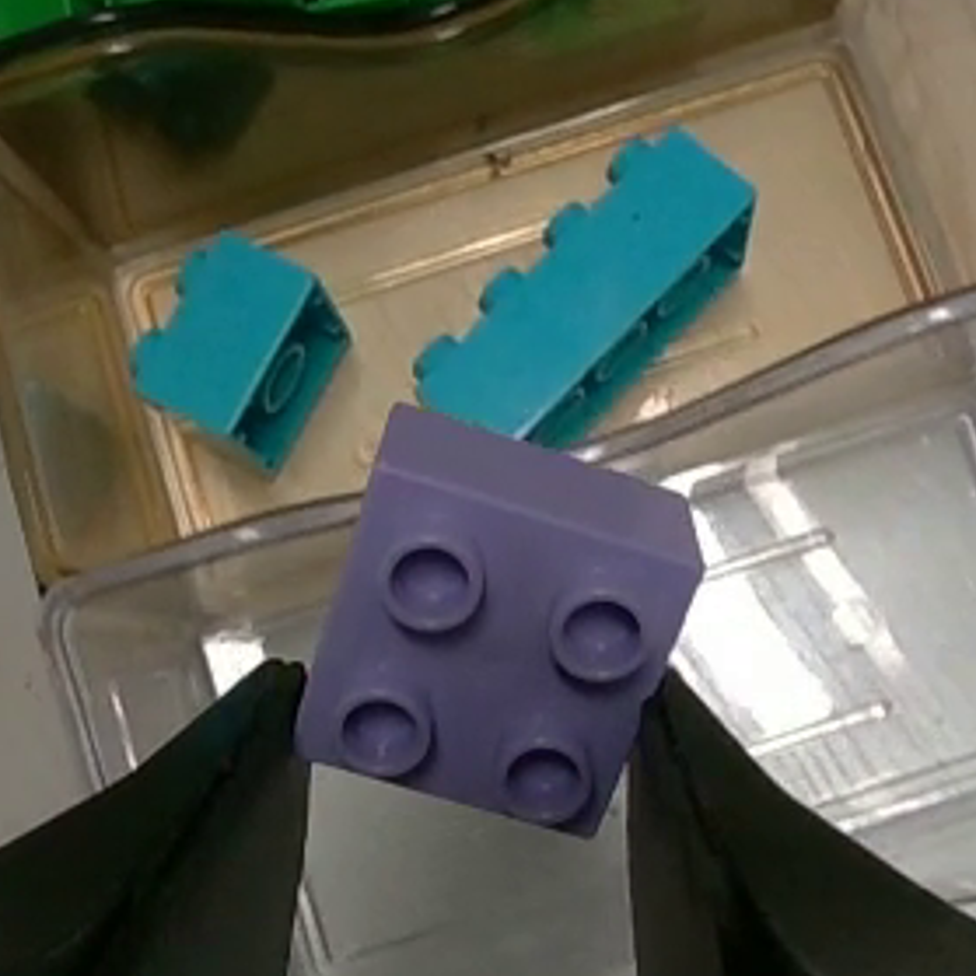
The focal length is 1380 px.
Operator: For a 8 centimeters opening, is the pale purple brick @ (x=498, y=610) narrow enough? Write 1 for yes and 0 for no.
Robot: 1
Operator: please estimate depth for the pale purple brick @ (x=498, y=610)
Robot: around 130 millimeters
